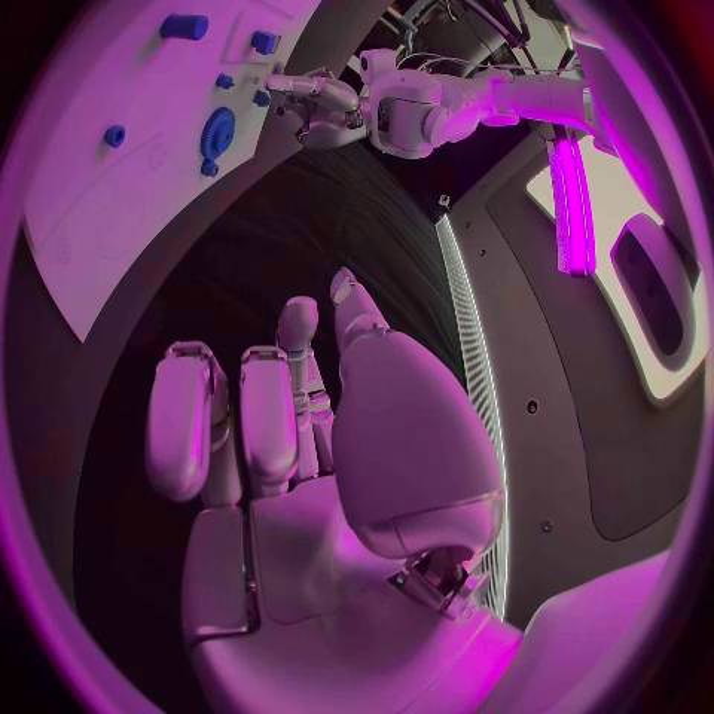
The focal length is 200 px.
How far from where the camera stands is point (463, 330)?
1.615 meters

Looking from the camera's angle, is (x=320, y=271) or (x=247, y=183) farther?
(x=320, y=271)

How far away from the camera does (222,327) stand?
508 millimetres

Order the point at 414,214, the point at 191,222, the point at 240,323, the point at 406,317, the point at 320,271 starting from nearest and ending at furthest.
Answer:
the point at 191,222 < the point at 240,323 < the point at 320,271 < the point at 406,317 < the point at 414,214

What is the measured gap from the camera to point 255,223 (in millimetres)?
687

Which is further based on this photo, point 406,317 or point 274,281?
point 406,317

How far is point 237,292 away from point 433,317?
1262mm

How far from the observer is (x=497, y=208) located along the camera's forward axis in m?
1.744

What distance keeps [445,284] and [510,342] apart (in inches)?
34.00

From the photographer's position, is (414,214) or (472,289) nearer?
(472,289)

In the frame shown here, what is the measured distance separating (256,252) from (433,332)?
44.27 inches

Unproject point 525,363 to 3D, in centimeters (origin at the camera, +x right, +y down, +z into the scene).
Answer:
(121.9, 3.9, 108.6)

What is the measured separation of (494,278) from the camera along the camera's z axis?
154.8 cm

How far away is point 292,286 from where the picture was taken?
2.324 feet

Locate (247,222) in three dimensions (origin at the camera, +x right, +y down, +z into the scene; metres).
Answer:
(-0.408, -0.425, 0.664)

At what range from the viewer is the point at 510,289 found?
1364 millimetres

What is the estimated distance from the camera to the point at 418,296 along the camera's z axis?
4.404 ft

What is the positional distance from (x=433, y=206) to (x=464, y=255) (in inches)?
44.21

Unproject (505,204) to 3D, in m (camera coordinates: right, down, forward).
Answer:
(1.780, -1.410, 1.657)

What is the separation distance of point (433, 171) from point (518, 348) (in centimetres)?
239.8

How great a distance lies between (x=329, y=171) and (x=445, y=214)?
2289 millimetres

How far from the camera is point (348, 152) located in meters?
1.691

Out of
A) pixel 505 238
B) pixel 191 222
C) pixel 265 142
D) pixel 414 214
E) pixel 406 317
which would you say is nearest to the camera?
pixel 191 222
